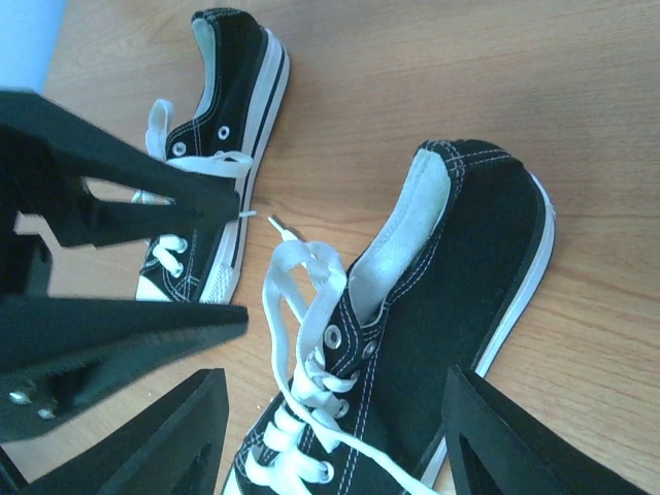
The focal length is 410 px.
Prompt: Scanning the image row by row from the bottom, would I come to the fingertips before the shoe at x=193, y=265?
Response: Yes.

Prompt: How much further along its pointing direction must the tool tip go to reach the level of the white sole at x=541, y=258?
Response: About 7.6 centimeters.

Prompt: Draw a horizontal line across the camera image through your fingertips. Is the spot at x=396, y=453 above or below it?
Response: Below.

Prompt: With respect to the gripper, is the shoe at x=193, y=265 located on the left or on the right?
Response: Left.

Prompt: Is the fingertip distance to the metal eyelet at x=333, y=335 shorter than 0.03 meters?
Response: No.

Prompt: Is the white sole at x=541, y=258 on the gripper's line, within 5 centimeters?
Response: No.

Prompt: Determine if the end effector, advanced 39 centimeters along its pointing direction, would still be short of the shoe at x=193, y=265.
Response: No.

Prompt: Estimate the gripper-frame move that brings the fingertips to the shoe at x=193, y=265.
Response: Left: 9.7 centimeters, down: 5.8 centimeters and forward: 16.8 centimeters.

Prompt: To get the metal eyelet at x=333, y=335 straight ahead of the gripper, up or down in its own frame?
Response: Down.

